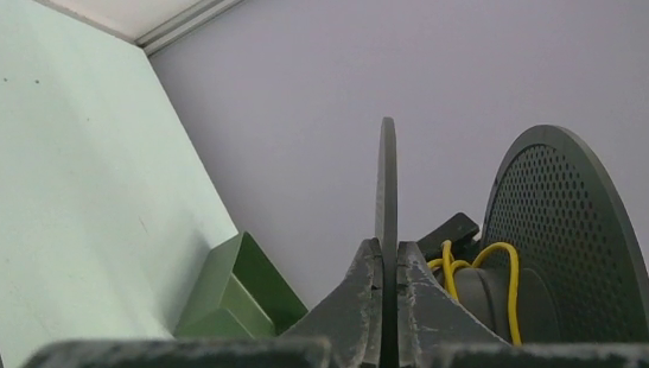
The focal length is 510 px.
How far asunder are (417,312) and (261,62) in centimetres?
88.5

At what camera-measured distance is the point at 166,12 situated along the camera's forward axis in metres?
0.91

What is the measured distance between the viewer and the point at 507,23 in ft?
2.75

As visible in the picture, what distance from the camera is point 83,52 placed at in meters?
0.73

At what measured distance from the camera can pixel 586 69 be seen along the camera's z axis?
0.81 meters

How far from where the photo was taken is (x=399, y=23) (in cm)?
87.7

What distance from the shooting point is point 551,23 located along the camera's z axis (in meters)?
0.82

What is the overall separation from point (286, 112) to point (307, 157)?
0.09 m

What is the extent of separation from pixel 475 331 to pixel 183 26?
0.95 m

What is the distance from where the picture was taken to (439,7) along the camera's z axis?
2.826 ft

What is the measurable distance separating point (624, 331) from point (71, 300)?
47.1 centimetres

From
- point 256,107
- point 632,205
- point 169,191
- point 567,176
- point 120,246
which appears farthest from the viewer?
point 256,107

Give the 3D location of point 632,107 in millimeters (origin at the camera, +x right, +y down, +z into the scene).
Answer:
(518, -130, 792)

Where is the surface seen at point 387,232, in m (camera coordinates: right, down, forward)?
(0.016, 0.012, 0.126)

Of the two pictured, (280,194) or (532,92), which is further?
(280,194)

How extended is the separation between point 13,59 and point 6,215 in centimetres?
20.7

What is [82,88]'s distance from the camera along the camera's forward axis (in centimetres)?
67.7

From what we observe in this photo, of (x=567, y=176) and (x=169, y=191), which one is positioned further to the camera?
(x=169, y=191)

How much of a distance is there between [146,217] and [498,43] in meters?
0.61

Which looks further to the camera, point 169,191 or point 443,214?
point 443,214

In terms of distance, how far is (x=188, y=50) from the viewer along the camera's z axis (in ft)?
3.14

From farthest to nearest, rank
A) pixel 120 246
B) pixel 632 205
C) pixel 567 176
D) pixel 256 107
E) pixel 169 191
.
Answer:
pixel 256 107
pixel 632 205
pixel 169 191
pixel 120 246
pixel 567 176

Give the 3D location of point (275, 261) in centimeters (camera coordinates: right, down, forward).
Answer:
(-8.2, 13.8, 92.8)
